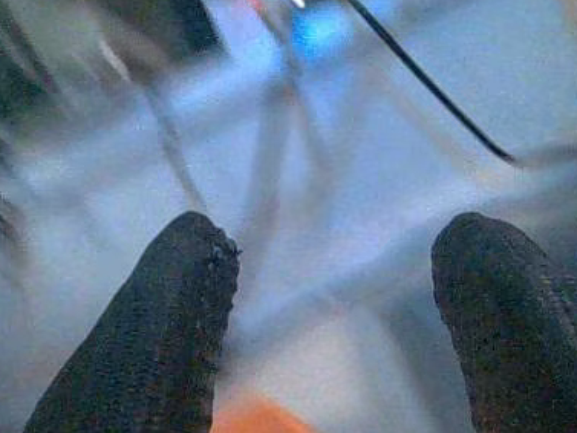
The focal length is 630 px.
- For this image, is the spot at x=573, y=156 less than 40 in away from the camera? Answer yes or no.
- Yes.
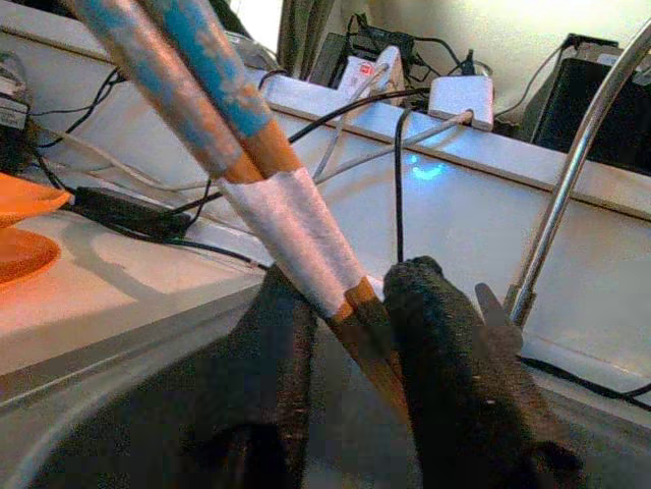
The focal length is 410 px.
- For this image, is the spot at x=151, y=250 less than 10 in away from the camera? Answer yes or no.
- No.
